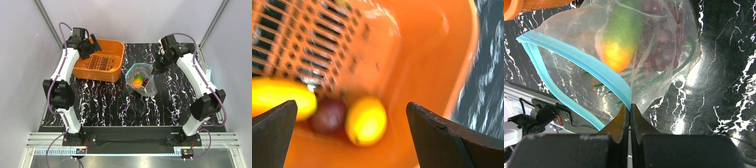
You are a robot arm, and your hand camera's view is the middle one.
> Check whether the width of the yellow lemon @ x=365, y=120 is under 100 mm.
Yes
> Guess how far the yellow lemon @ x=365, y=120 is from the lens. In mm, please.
Roughly 299 mm from the viewpoint.
